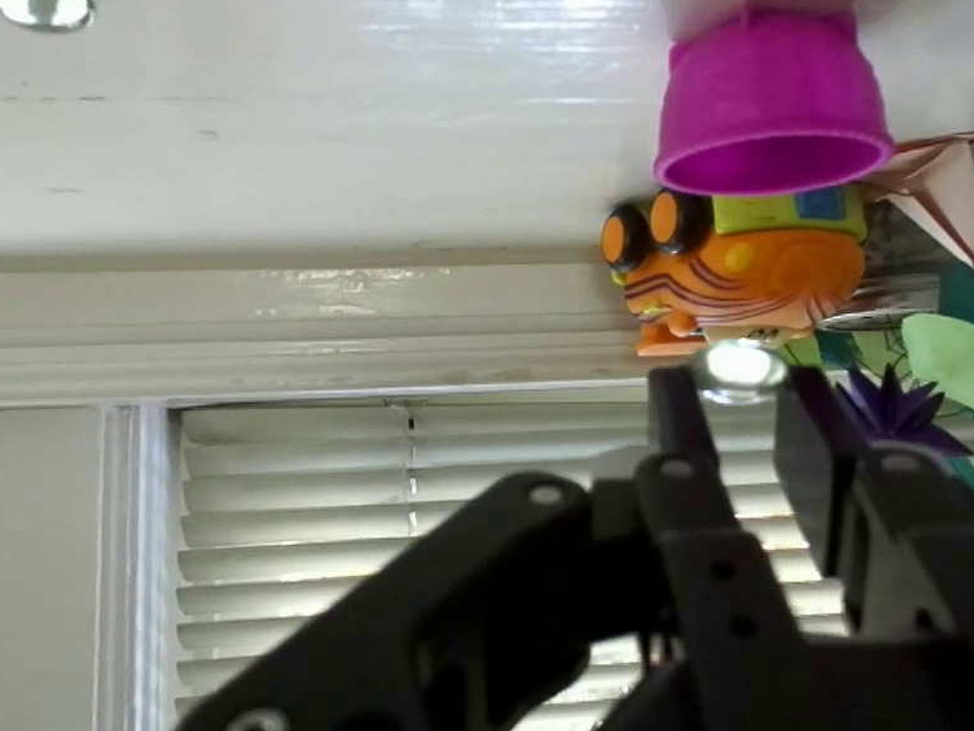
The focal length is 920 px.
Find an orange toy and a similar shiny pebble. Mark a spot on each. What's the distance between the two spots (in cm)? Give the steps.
Orange toy: pixel (745, 281), depth ≈ 35.8 cm
Similar shiny pebble: pixel (43, 4), depth ≈ 19.6 cm
Difference in the image plane ≈ 18.7 cm
Depth difference = 35.8 − 19.6 = 16.2 cm
Total distance = √(difference in the image plane² + depth difference²) = √(18.7² + 16.2²) = 24.7 cm
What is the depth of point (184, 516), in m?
0.52
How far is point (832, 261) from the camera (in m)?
0.37
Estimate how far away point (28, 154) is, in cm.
30.2
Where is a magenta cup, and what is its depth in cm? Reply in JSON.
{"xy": [774, 97], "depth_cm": 20.9}
